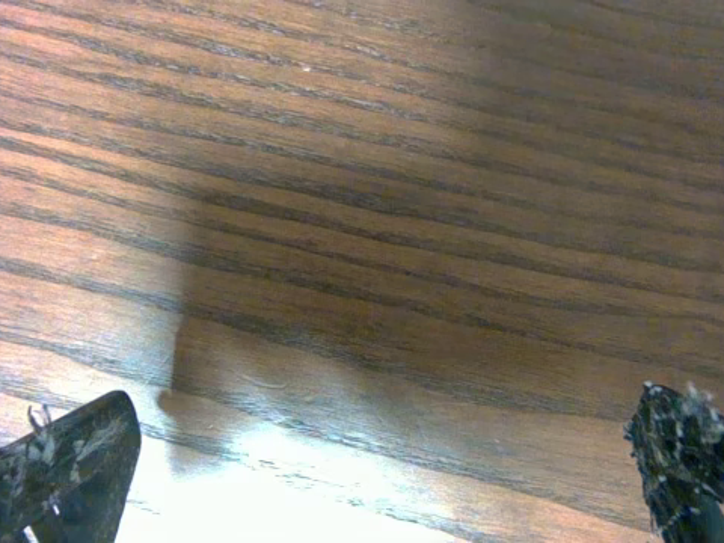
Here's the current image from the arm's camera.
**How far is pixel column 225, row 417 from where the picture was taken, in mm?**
116 millimetres

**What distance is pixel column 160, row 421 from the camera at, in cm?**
11.6 centimetres

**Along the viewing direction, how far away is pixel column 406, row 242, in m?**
0.114 metres

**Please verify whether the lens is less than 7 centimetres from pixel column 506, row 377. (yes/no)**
No

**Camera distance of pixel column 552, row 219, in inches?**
4.5 inches

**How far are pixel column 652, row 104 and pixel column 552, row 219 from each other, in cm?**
3.6 centimetres

